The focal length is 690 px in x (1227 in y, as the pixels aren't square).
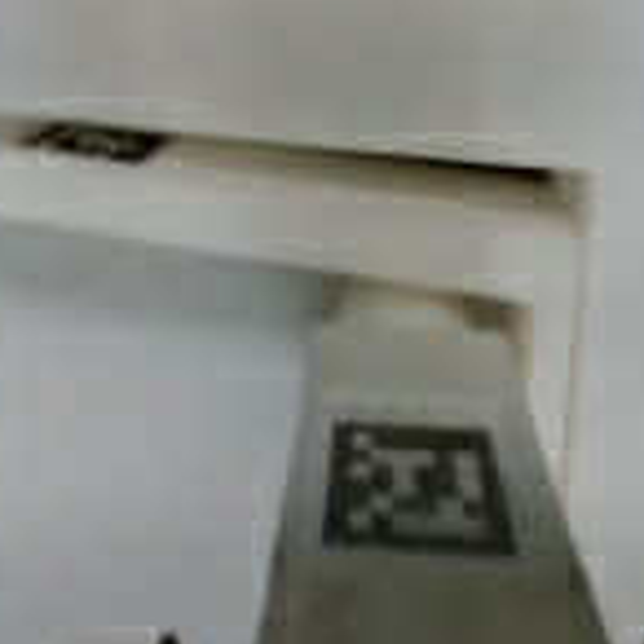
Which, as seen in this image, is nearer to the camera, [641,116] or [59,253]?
[641,116]

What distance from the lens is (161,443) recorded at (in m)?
0.143

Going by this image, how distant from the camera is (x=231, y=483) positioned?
14.3cm

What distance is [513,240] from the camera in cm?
10.6

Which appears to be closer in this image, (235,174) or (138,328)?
(235,174)

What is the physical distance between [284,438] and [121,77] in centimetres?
5.3

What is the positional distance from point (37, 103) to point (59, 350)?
0.040 m

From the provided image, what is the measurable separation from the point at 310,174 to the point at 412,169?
1.6 centimetres

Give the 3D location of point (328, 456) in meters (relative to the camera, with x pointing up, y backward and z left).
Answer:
(-0.008, -0.076, -0.001)

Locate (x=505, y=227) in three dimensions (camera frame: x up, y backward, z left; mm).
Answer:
(8, -105, -28)

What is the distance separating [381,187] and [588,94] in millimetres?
32

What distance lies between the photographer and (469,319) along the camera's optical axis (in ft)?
0.369

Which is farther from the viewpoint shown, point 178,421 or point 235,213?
point 178,421

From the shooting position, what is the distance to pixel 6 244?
0.140 metres

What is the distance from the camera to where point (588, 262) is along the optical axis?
10.5 centimetres

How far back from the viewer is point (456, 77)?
0.103m

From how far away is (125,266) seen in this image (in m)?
0.138

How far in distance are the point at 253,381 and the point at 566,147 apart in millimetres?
66

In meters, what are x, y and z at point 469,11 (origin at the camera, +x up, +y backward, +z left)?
(0.026, -0.102, -0.022)

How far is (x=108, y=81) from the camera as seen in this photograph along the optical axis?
0.354ft

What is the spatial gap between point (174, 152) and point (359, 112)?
3.0 cm
